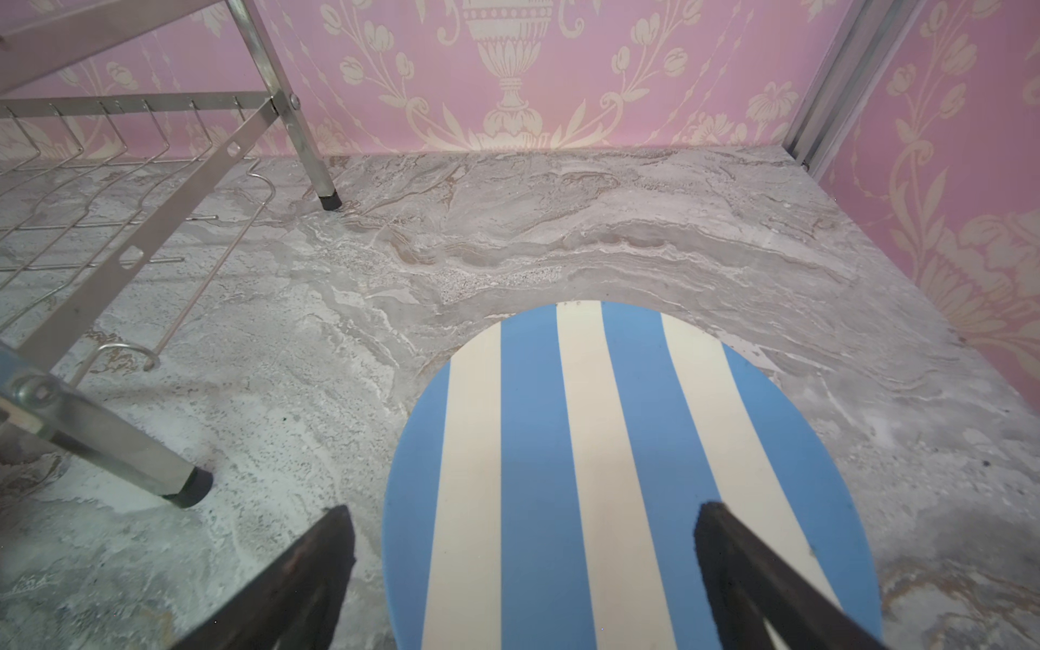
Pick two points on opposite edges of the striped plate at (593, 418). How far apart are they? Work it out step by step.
Real span ≈ 20.7 cm
Edges: (389, 475), (839, 475)
Span in the image = 839 - 389 = 450 px
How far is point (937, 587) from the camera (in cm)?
14.6
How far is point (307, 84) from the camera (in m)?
0.375
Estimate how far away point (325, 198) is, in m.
0.321
